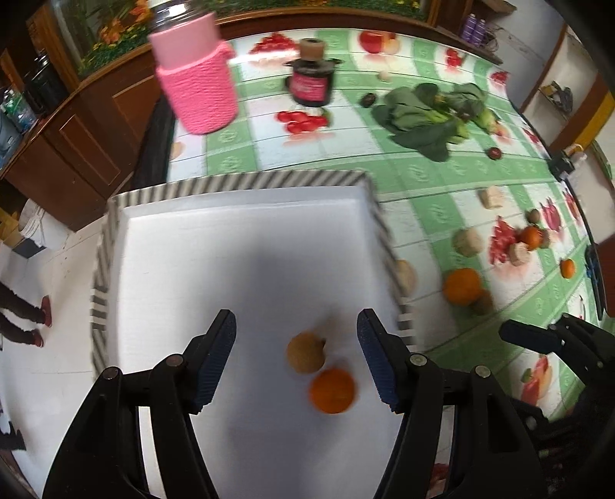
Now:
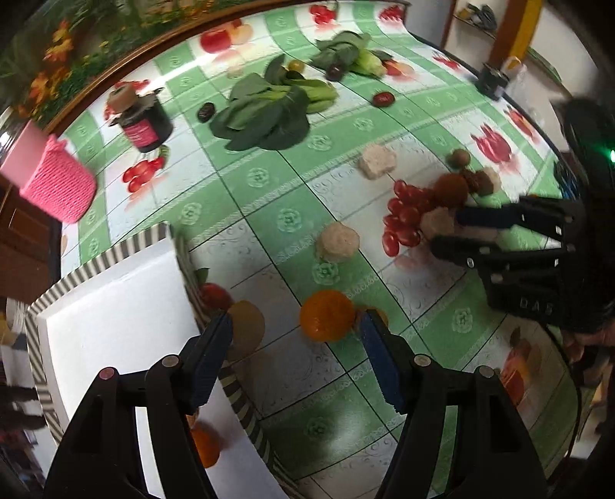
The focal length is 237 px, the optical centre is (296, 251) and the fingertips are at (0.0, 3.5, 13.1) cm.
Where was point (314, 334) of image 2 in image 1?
[455, 300]
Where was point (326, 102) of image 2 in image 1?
[460, 138]
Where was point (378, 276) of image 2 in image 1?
[483, 274]
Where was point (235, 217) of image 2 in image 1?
[402, 194]
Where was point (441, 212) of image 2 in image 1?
[522, 247]
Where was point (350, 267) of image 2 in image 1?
[470, 262]
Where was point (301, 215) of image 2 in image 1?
[447, 213]
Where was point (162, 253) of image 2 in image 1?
[342, 198]
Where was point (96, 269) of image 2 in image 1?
[265, 183]
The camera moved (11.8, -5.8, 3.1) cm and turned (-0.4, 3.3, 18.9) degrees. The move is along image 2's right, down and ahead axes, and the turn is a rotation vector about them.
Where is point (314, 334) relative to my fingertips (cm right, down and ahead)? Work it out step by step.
Same point in image 1: (455, 300)
Lens distortion: too large to triangulate
Depth ≈ 13.1 cm
Right of the camera ≈ 1.1 cm
Down from the camera ≈ 4.8 cm
From the fingertips = (right, down, depth) − fingertips = (1.1, 4.8, 13.1) − (0.0, 3.5, 13.1) = (1.1, 1.3, 0.0) cm
Between the fingers? maybe
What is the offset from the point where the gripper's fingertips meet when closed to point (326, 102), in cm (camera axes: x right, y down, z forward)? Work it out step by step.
Same point in image 1: (460, 138)
Lens distortion: too large to triangulate
Depth ≈ 21.5 cm
Right of the camera ≈ 3.2 cm
Down from the camera ≈ -15.9 cm
From the fingertips = (right, down, depth) − fingertips = (3.2, -15.9, 21.5) − (0.0, 3.5, 13.1) = (3.2, -19.4, 8.4) cm
Between the fingers? no
